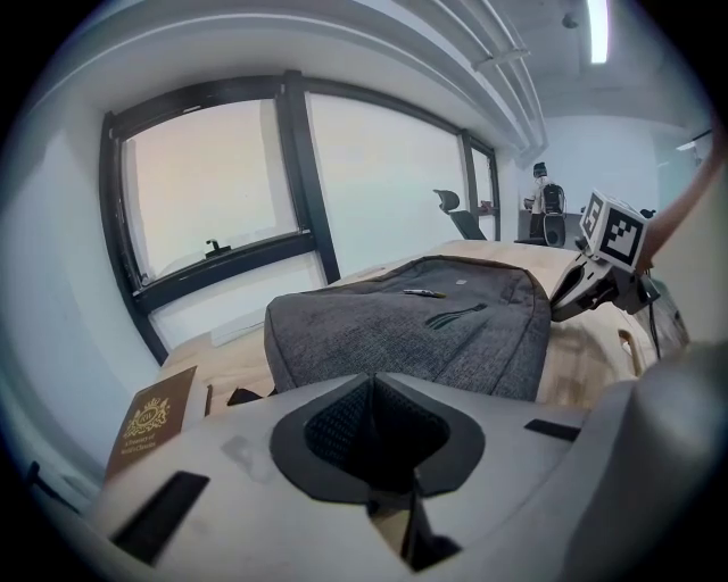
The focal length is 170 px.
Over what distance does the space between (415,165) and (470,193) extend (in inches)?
32.55

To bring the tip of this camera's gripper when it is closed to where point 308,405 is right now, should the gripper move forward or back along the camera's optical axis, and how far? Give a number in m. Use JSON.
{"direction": "back", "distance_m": 0.042}

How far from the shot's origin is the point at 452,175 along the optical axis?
1.290 meters

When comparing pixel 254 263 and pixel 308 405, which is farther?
pixel 254 263

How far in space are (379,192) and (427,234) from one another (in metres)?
0.514

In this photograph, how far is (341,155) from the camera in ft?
2.504

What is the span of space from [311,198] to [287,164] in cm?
19.5

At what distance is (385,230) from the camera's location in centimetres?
101.9

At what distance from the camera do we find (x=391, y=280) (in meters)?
0.376

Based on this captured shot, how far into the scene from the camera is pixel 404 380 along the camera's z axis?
92mm

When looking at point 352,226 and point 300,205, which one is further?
point 352,226

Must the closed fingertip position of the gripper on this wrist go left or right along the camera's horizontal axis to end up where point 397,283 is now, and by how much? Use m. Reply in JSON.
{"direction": "right", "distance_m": 0.056}

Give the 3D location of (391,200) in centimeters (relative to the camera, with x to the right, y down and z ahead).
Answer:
(15.5, -56.1, 99.8)

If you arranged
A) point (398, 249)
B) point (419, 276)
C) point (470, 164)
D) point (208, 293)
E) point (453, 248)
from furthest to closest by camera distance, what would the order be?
point (470, 164)
point (398, 249)
point (453, 248)
point (208, 293)
point (419, 276)

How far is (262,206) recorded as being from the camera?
2.141ft

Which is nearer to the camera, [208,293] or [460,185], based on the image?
[208,293]

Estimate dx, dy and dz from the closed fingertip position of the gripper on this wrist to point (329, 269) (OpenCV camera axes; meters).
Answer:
(-0.187, -0.149, 0.690)

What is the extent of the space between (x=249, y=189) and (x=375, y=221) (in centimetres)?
67.4

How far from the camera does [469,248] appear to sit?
2.371ft

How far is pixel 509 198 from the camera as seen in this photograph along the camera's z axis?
1771mm

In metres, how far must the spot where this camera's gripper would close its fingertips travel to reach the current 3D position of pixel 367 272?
0.525

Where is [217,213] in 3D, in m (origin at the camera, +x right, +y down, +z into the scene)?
(-0.628, -0.325, 0.553)

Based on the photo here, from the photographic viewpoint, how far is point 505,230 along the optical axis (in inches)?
76.63

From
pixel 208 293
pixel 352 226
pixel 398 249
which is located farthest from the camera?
pixel 398 249

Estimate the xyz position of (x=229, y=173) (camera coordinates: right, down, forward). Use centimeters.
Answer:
(-58.6, -49.8, 52.9)

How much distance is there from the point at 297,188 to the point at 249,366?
28.14 inches

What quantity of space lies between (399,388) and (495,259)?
2.101 ft
